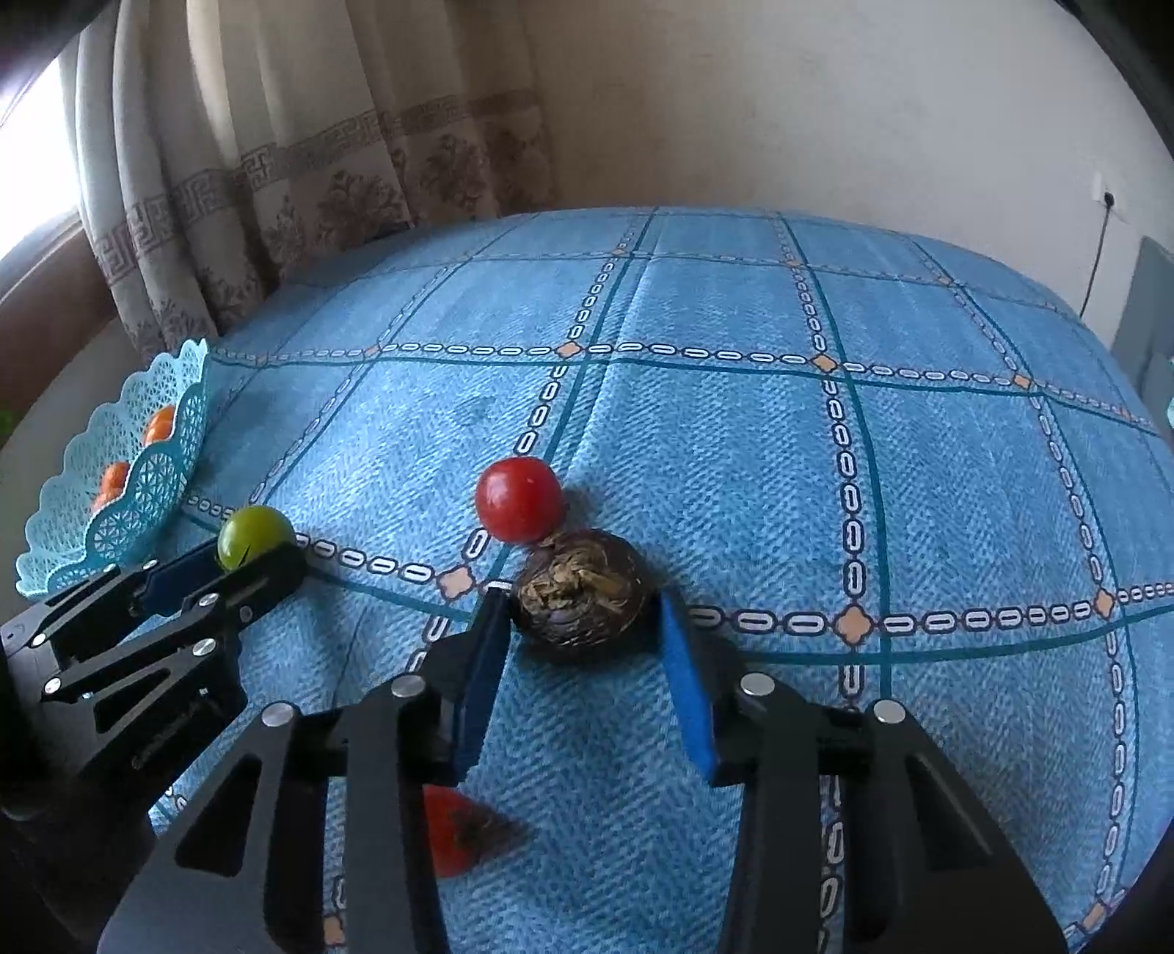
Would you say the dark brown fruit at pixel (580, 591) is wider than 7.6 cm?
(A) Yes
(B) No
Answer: (B)
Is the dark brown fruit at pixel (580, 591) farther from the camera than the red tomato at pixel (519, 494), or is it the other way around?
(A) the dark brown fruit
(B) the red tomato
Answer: (B)
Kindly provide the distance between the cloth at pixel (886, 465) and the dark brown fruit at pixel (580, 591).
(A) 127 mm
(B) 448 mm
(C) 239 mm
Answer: (A)
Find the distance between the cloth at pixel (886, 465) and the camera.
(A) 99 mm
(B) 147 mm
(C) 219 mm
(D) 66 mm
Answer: (B)
